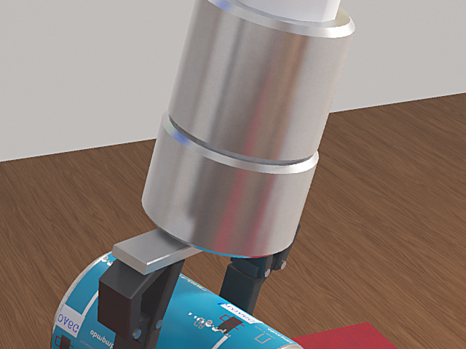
Question: depth from camera for the surface at column 302, row 9
Answer: ~49.1 centimetres

Question: Now determine: the surface at column 148, row 145 or the surface at column 214, row 148, which is farther from the camera?
Answer: The surface at column 148, row 145

Question: How far from the camera would you say the surface at column 209, row 45 is?
Answer: ~49.8 centimetres

Question: depth check: the surface at column 378, row 130 beyond the surface at column 310, row 131?
Answer: Yes

